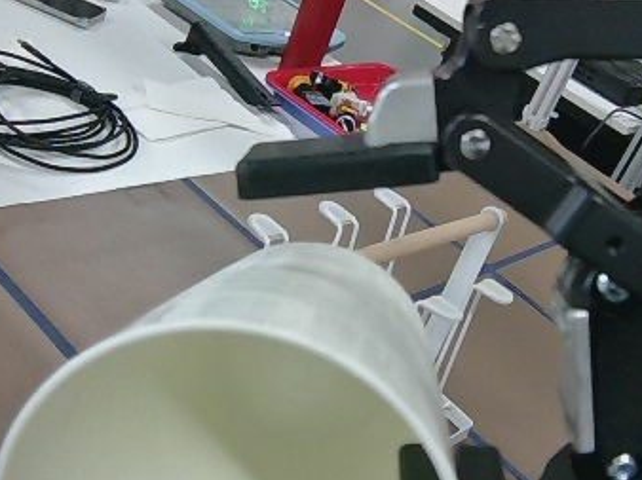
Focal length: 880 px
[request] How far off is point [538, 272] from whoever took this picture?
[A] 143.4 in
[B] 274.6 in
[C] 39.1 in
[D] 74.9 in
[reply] [C] 39.1 in
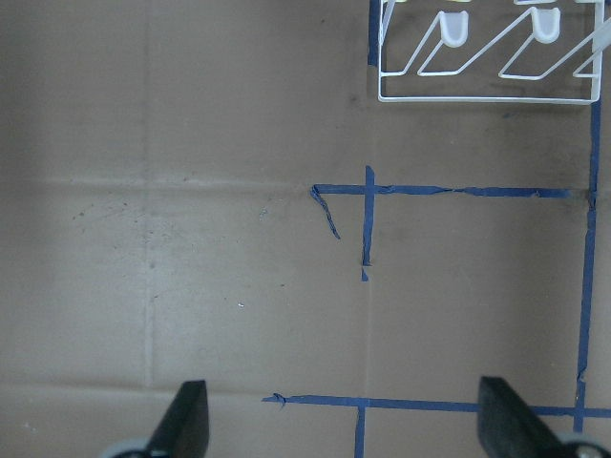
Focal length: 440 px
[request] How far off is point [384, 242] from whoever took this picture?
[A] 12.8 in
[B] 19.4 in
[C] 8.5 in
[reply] [B] 19.4 in
